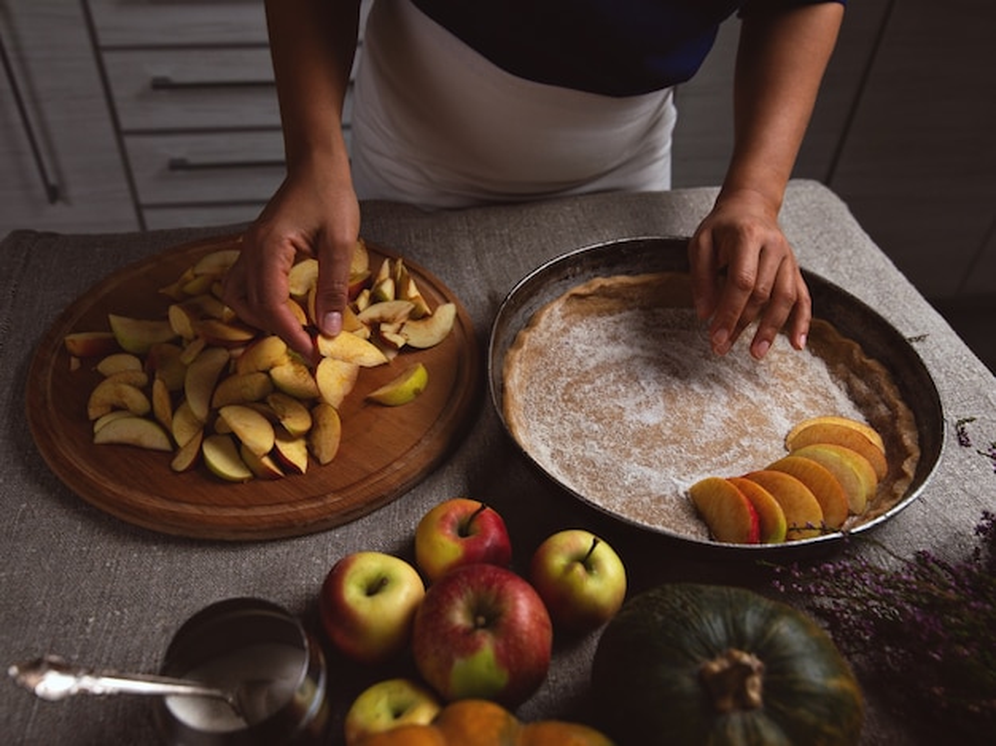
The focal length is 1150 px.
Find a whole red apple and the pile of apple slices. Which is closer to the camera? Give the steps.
Whole red apple: at (482, 635), depth ≈ 56.9 cm
Pile of apple slices: at (252, 371), depth ≈ 72.0 cm
Comparison: 56.9 < 72.0
Answer: whole red apple
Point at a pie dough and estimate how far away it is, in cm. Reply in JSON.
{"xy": [678, 400], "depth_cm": 75.1}
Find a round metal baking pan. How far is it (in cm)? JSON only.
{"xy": [823, 307], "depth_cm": 79.7}
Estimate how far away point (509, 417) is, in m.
0.705
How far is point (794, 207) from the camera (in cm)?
95.8
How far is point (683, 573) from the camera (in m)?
0.653
